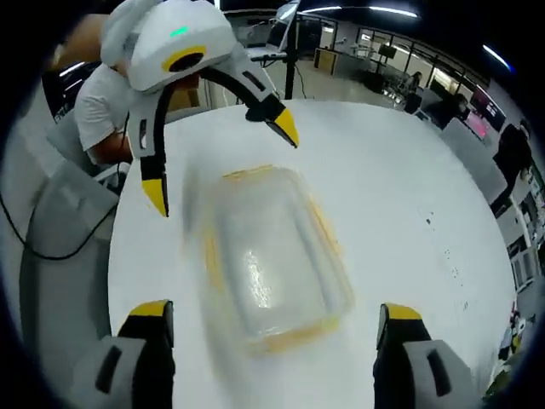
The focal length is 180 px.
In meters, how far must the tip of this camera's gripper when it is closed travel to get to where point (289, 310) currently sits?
0.083

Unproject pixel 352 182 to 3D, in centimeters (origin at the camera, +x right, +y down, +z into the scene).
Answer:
(14.2, -6.2, 29.6)

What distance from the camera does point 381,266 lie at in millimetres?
218

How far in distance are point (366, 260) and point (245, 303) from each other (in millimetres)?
171

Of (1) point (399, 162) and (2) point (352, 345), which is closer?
(2) point (352, 345)

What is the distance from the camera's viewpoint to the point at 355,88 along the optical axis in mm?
2655

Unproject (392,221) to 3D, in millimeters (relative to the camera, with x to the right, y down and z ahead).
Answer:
(201, 7, 257)

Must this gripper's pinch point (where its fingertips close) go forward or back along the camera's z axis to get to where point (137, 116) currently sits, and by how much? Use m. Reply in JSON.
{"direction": "back", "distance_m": 0.029}

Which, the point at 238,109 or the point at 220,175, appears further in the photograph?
the point at 238,109

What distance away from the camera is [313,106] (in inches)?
18.06

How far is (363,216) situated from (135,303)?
14.52 inches

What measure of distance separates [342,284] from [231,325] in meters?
0.146

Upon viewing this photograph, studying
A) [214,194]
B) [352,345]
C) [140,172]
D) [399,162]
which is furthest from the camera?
[399,162]

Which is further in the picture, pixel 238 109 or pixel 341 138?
pixel 238 109

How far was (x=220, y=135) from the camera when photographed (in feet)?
1.197

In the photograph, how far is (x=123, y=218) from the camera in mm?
248

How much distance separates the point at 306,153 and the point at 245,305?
0.932 feet

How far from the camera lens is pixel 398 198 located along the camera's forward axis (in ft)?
0.932

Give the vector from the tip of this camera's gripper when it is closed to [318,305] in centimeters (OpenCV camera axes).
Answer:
(4.3, 5.1, 6.6)

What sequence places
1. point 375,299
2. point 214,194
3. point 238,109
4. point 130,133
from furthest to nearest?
point 238,109 → point 214,194 → point 375,299 → point 130,133

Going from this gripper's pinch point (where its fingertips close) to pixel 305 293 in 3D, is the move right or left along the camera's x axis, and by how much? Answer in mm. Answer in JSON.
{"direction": "right", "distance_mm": 27}

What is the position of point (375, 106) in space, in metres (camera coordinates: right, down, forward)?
(0.400, -0.435, 0.526)

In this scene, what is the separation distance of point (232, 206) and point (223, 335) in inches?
7.07

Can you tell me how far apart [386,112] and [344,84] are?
129.01 inches

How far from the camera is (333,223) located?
9.95 inches

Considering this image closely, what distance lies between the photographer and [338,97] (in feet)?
7.190

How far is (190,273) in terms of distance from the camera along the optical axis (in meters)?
0.209
